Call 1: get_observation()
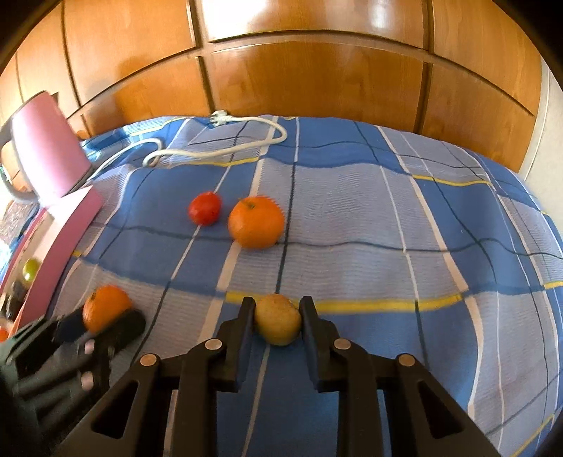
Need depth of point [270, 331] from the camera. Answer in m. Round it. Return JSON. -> {"estimate_m": 0.10}
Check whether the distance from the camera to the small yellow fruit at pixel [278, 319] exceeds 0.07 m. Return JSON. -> {"estimate": true}
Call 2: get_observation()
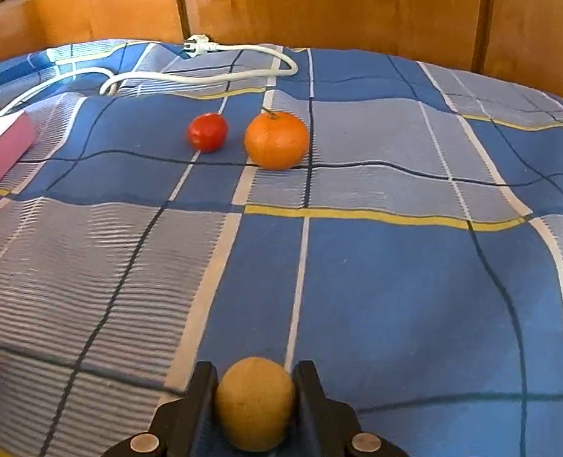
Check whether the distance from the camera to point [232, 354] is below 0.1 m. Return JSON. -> {"estimate": false}
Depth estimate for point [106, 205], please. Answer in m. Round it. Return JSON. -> {"estimate_m": 0.21}
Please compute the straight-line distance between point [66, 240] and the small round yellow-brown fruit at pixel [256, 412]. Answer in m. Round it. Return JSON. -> {"estimate_m": 0.15}
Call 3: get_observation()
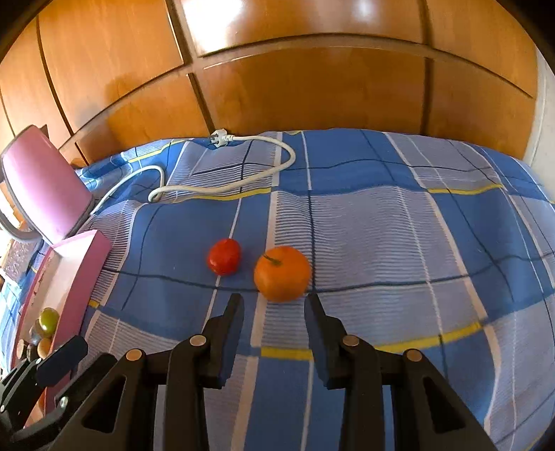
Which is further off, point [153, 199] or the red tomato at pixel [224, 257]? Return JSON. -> {"estimate": "point [153, 199]"}
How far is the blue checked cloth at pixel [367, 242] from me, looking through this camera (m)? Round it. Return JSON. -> {"estimate_m": 0.17}
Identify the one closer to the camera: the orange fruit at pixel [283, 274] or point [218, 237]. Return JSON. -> {"estimate": "orange fruit at pixel [283, 274]"}
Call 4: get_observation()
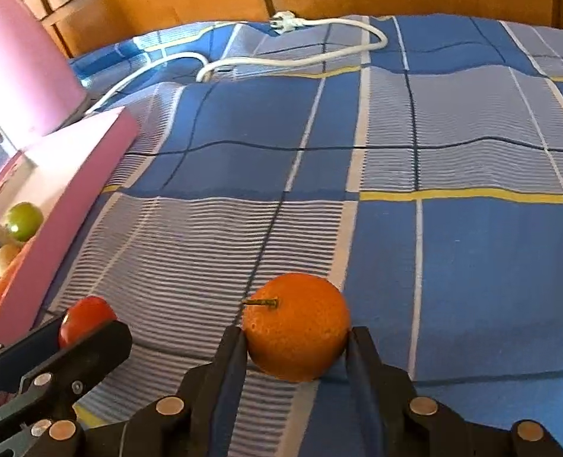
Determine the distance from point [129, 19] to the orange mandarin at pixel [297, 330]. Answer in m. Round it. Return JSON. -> {"estimate_m": 0.56}
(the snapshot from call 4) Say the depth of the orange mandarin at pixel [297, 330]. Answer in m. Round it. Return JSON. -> {"estimate_m": 0.11}
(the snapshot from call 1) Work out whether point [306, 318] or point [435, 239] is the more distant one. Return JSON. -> {"estimate": "point [435, 239]"}
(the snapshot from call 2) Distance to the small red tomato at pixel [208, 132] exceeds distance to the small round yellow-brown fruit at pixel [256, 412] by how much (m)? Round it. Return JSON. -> {"estimate_m": 0.15}
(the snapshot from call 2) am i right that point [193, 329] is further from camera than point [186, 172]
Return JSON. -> {"estimate": false}
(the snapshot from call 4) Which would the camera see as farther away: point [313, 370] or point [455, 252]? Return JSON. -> {"estimate": "point [455, 252]"}
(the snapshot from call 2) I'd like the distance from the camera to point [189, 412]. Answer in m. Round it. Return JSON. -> {"estimate_m": 0.08}
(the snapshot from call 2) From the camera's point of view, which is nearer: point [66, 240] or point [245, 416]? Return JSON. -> {"estimate": "point [245, 416]"}
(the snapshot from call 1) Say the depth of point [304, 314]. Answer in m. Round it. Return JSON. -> {"estimate_m": 0.10}
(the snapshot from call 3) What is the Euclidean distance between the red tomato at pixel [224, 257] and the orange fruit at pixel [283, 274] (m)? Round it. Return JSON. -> {"estimate_m": 0.05}
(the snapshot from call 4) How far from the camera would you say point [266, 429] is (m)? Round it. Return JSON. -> {"estimate_m": 0.13}
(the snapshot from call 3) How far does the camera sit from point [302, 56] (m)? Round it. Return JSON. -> {"estimate_m": 0.25}
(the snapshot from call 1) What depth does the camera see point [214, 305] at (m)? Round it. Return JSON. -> {"estimate_m": 0.13}
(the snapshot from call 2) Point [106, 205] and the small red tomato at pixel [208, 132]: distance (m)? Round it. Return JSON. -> {"estimate_m": 0.08}
